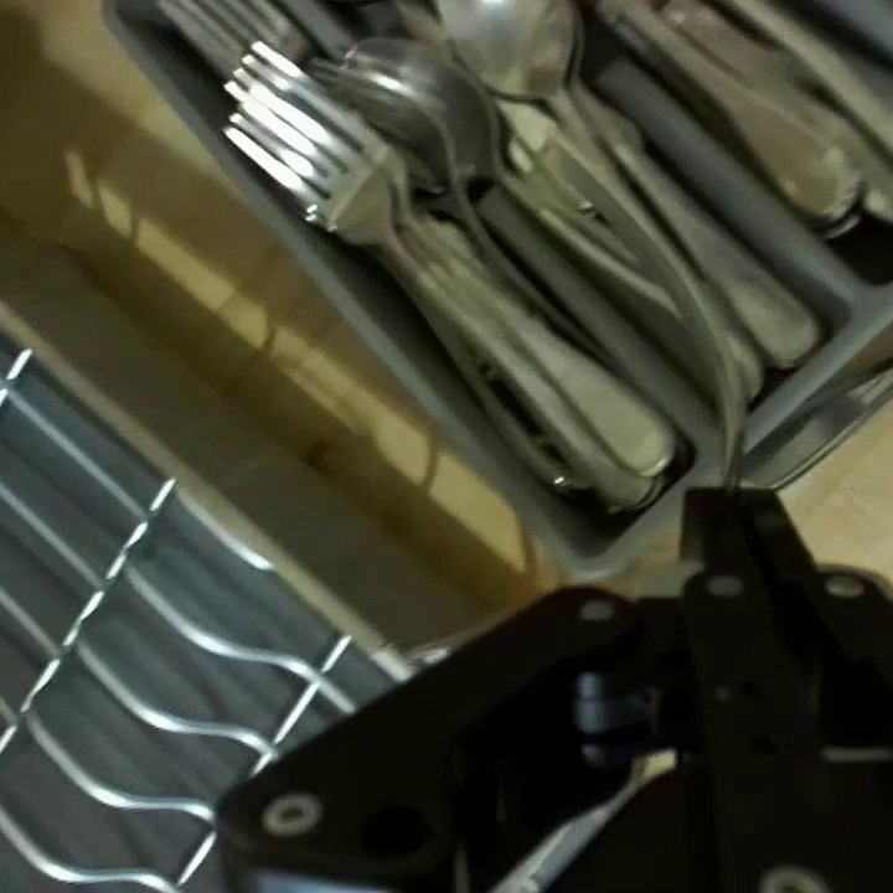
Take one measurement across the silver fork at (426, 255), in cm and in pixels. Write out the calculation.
Actual size ≈ 21.5 cm
Endpoints: (236, 75), (657, 474)
Size in the image = √((657 - 236)² + (474 - 75)²) = 580 px
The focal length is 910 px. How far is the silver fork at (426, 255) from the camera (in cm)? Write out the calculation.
Depth = focal length × actual size / size in the image = 910 × 21.5 / 580 = 33.7 cm
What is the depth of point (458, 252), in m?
0.325
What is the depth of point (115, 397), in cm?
25.3
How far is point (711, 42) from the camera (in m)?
0.304
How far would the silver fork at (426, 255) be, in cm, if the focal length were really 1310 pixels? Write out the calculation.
Depth = focal length × actual size / size in the image = 1310 × 21.5 / 580 = 48.6 cm
